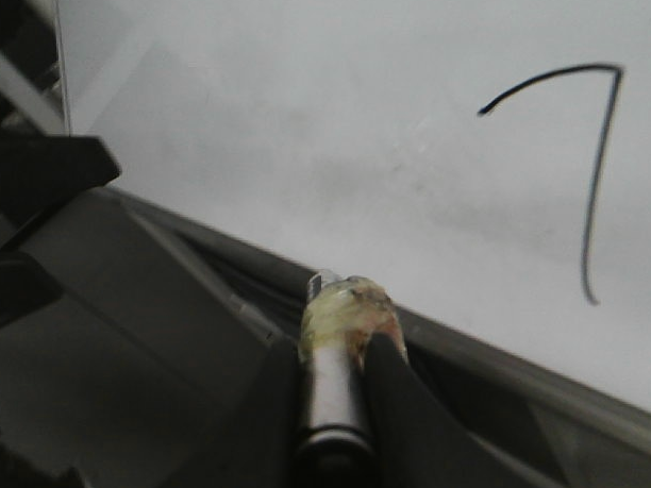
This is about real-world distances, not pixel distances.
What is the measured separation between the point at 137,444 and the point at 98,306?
0.366 metres

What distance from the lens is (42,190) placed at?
0.232 m

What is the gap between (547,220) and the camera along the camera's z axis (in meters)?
0.239

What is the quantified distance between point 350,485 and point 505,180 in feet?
0.662

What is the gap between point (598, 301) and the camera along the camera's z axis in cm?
22.7

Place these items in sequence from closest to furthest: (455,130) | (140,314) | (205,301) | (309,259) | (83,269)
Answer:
(455,130) → (309,259) → (83,269) → (140,314) → (205,301)

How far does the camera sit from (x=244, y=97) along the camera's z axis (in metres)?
0.397

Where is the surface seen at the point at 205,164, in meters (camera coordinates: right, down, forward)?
(-0.106, -0.071, 0.464)

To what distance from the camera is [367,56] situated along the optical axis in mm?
305

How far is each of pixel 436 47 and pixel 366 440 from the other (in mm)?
235

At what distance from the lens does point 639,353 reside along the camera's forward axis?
8.58 inches

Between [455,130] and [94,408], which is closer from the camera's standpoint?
[455,130]

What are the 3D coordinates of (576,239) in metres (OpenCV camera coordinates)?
(0.110, -0.002, 0.230)

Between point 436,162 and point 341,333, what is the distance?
0.617 feet

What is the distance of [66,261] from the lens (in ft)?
3.215

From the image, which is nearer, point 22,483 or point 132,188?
point 22,483

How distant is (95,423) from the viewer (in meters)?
1.124

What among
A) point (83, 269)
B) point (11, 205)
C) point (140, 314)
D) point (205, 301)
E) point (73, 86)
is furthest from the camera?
point (205, 301)

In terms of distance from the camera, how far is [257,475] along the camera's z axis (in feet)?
0.218

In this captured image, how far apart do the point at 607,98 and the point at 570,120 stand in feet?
0.055

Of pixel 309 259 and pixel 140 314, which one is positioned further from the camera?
pixel 140 314

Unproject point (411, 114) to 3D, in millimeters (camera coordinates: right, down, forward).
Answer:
(48, -72, 289)

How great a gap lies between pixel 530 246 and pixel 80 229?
913mm
